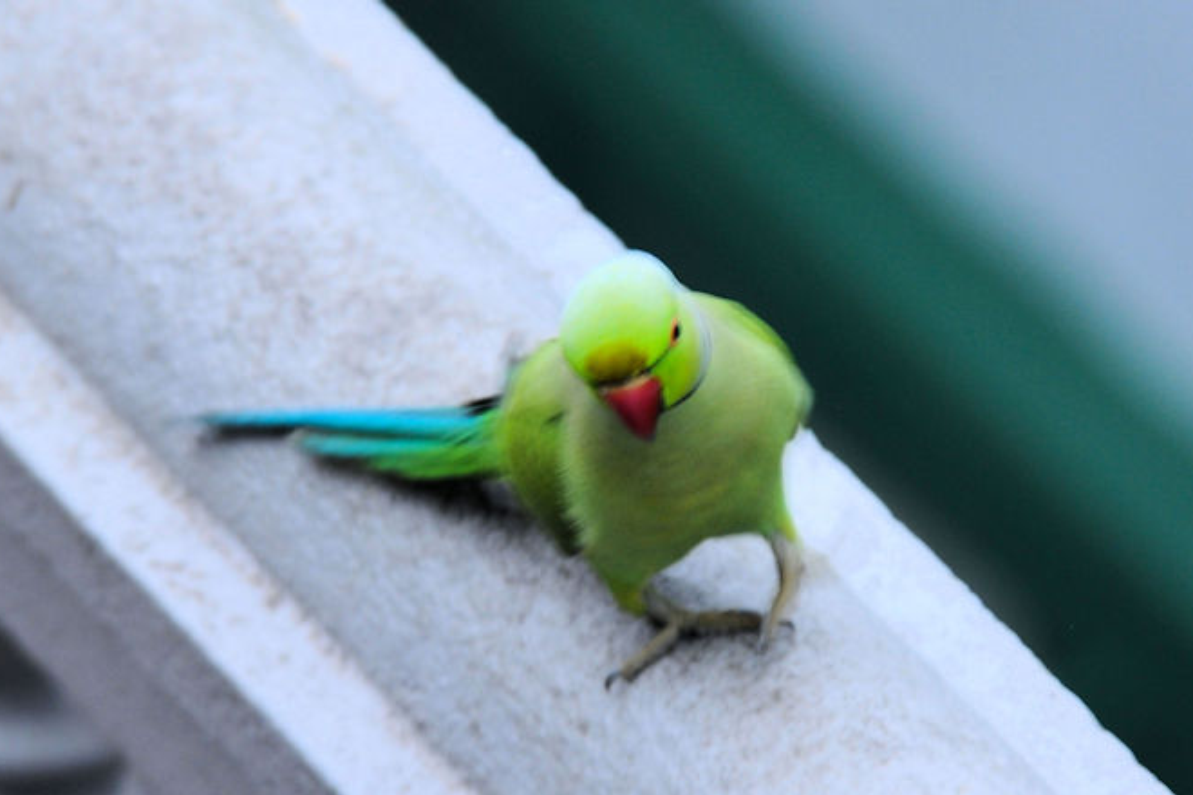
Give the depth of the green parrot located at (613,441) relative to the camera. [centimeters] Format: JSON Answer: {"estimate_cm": 85}
